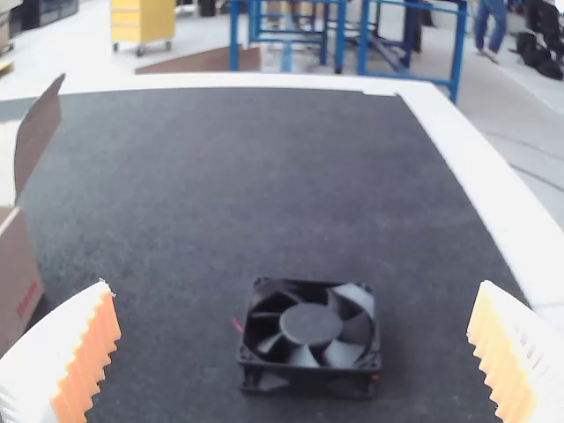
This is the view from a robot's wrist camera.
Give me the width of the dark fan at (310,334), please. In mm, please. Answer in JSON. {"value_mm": 91}
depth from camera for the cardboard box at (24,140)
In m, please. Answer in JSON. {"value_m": 0.320}
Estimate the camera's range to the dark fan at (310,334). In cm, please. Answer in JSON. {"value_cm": 32.0}
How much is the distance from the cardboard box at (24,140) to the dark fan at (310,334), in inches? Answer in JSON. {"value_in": 10.3}
